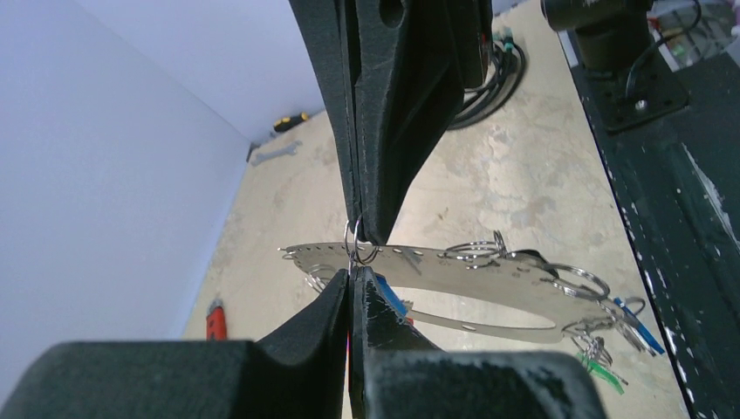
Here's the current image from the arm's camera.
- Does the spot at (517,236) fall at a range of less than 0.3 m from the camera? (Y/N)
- N.
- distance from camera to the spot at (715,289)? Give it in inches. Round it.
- 11 in.
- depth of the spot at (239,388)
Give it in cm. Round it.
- 3 cm.
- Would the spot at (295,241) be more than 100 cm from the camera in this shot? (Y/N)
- N.
